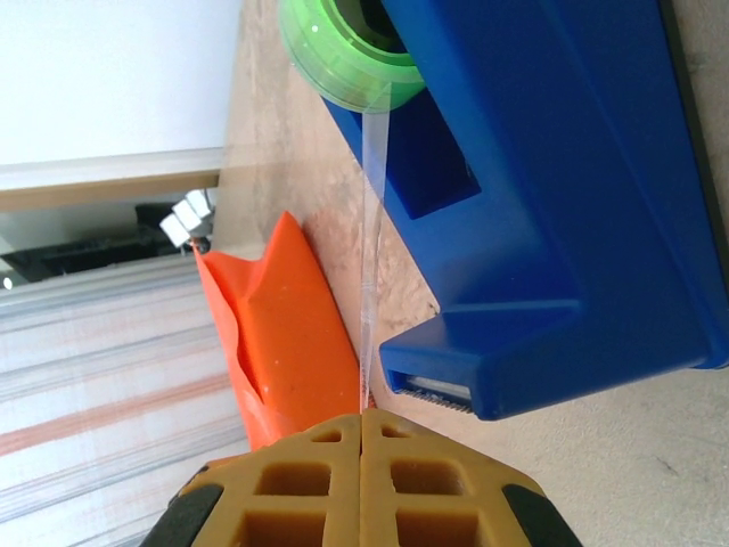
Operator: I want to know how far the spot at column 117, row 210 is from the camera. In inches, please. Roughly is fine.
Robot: 136 inches
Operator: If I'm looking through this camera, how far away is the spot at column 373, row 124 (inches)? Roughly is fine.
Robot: 4 inches
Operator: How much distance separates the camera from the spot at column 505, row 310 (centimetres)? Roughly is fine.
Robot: 10 centimetres
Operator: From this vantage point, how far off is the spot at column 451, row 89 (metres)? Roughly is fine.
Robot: 0.08 metres
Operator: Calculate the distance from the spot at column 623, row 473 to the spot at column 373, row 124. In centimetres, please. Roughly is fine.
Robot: 13 centimetres
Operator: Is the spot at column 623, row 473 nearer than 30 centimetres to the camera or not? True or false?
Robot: true
